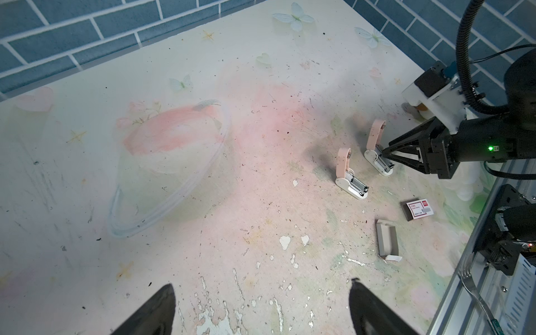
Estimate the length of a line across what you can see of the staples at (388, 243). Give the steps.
Actual span ≈ 6.7 cm
Endpoints: (386, 220), (390, 260)
Span in the image = √((390 − 386)² + (260 − 220)²) = 40 px
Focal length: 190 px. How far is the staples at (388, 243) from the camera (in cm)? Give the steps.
Depth = focal length × actual span / span in the image = 190 × 6.7 / 40 = 31.8 cm
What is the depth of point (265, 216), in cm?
31.5
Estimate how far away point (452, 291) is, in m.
0.33
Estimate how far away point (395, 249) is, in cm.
32.9
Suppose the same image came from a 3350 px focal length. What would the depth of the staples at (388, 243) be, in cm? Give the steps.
Depth = focal length × actual span / span in the image = 3350 × 6.7 / 40 = 561.1 cm
